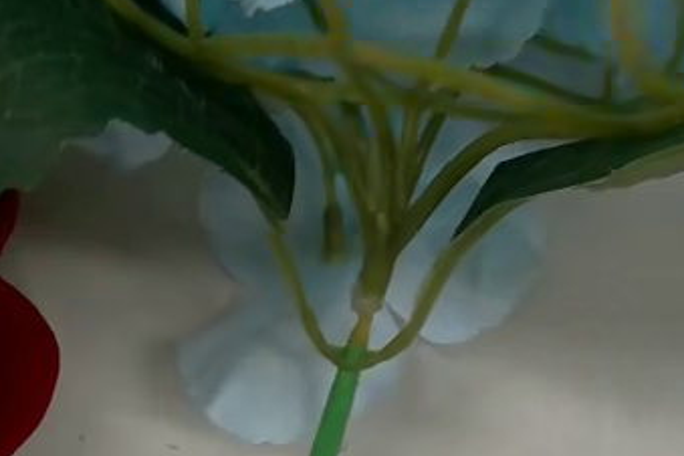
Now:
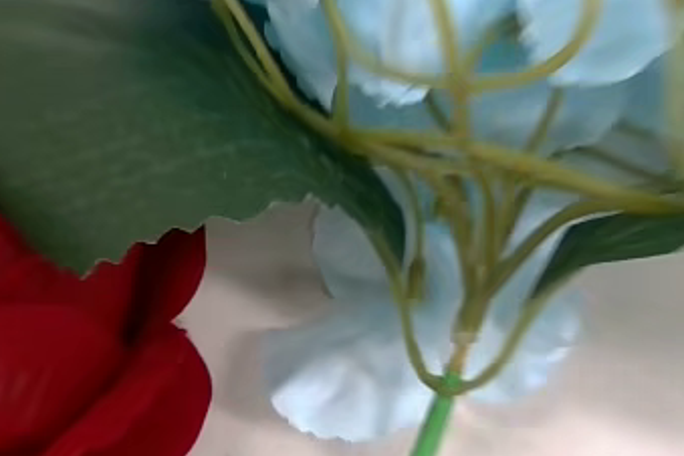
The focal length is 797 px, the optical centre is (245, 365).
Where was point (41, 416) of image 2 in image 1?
out of view
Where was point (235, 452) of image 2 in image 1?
[94, 427]
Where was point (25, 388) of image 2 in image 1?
out of view
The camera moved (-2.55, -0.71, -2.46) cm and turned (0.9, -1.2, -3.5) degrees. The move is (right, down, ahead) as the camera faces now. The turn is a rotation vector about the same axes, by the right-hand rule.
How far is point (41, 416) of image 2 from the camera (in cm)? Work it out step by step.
Match in image 1: out of view, so can't triangulate
Depth ~ 14.0 cm
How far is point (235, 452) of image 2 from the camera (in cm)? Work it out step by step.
Match in image 1: (94, 427)
Lens distortion: small
Corrected for the turn = (94, 427) rotated by (-0.9, 1.2, 3.5) degrees = (107, 431)
Shift in x = 107 - 235 = -128 px
Pixels from centre = 107 - 245 = -138 px
Depth = (focal length * move right - pixels from centre * move ahead) / shift = (797 * (-2.55) - (-138) * (-2.46)) / (-128) = (-2032.35 - 339.48) / (-128) = -2371.83 / (-128) = 18.5 cm
